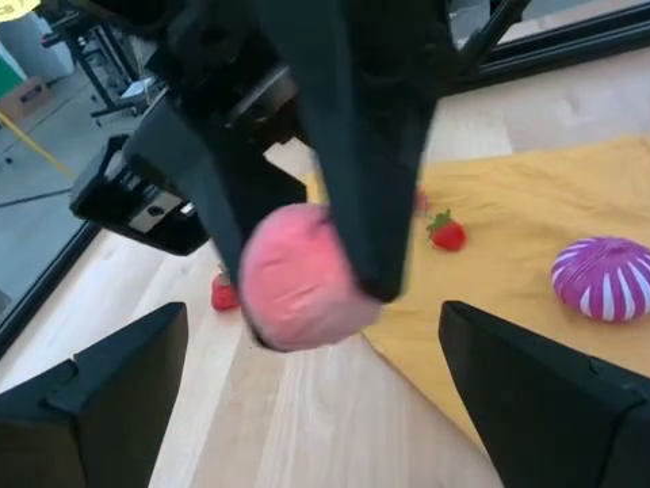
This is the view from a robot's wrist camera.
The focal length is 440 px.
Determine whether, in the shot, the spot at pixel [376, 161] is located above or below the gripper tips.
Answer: above
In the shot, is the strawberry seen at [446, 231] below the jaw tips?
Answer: no
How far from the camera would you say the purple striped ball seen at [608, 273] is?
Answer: 9.6 inches
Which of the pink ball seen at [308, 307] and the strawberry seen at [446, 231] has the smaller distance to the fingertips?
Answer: the pink ball
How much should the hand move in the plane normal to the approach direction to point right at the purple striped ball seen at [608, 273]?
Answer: 6.9 inches right, then 1.6 inches down
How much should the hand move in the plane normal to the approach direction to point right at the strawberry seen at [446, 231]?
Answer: 4.9 inches right, then 2.0 inches down
